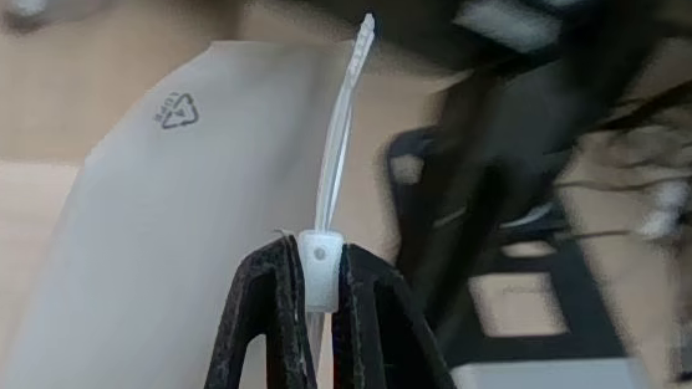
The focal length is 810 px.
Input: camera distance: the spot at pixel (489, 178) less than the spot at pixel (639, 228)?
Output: yes
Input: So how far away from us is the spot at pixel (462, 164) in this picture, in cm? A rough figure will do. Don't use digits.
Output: seventeen centimetres
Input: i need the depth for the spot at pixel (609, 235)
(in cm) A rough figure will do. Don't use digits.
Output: one hundred sixty-four centimetres
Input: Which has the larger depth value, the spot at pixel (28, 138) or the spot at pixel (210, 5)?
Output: the spot at pixel (210, 5)
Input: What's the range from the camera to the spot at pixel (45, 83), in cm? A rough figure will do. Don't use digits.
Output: one hundred forty-four centimetres
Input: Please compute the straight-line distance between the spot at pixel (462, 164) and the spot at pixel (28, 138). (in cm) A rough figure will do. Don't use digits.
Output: one hundred thirty-one centimetres
